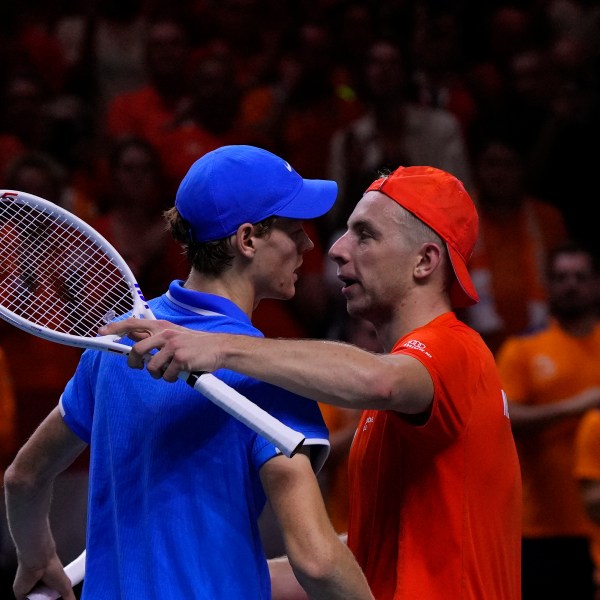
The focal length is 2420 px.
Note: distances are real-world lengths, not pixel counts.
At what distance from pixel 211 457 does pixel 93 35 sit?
35.1 feet

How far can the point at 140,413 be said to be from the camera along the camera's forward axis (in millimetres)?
5484

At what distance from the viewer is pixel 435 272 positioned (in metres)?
6.36

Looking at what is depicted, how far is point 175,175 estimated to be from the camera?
45.1 feet

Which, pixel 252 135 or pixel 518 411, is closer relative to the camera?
pixel 518 411

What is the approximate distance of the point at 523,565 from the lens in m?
11.9

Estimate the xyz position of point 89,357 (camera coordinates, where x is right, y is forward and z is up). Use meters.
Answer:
(-0.51, 5.89, -0.14)

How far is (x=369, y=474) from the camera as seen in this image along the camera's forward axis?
20.5 feet

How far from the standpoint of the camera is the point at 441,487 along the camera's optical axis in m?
5.89

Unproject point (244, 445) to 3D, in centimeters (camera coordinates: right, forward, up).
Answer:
(-12, 537, -32)

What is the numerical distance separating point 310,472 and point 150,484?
40 centimetres

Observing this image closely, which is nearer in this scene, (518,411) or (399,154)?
(518,411)

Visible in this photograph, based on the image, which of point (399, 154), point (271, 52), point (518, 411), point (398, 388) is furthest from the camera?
point (271, 52)

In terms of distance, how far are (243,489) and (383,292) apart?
44.2 inches

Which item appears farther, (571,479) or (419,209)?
(571,479)

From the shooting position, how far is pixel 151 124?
1439 centimetres

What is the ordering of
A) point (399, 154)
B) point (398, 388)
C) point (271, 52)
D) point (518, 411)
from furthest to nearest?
point (271, 52)
point (399, 154)
point (518, 411)
point (398, 388)

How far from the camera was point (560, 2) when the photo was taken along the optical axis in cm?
1847

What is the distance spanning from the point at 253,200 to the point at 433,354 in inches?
22.4

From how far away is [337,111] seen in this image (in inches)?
620

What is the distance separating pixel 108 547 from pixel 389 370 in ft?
2.65

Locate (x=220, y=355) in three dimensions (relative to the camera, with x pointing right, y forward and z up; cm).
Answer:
(-17, 516, -12)

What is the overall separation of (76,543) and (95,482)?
219 inches
